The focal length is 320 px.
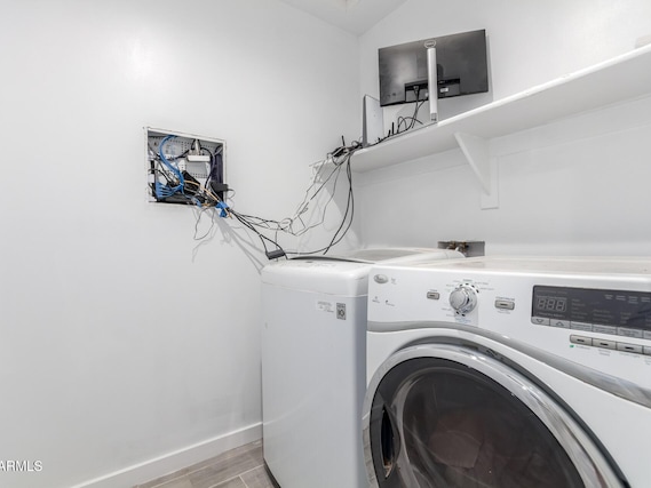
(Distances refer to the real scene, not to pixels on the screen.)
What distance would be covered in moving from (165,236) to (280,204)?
0.63 metres

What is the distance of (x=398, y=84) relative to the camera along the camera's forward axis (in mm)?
1605

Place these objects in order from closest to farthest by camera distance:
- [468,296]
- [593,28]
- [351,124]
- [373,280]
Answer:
[468,296] < [373,280] < [593,28] < [351,124]

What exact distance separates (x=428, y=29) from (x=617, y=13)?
2.83 feet

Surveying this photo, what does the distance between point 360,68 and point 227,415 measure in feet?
7.61

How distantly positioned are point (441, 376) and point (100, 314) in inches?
53.3

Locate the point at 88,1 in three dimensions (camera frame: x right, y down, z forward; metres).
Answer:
(-0.99, -1.02, 1.33)

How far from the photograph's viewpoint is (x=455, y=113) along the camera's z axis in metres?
1.64

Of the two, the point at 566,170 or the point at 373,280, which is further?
the point at 566,170

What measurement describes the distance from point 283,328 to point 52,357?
912 mm

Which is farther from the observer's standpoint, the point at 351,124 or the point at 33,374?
the point at 351,124

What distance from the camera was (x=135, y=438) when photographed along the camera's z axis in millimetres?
1393

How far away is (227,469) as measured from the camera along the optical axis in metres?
1.49

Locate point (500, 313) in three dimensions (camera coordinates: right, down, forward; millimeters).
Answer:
(349, 139, 627)

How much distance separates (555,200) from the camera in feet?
4.20

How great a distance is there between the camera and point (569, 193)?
1.25 meters

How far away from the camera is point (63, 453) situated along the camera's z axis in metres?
1.26

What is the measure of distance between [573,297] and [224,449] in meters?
1.70

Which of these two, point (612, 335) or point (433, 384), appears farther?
point (433, 384)

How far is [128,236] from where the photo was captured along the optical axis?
4.59ft

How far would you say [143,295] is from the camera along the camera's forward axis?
1.42 metres

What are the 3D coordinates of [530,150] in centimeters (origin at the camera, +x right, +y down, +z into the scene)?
(88, -40, 136)

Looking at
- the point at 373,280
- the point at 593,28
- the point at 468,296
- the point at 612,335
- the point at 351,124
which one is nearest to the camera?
the point at 612,335
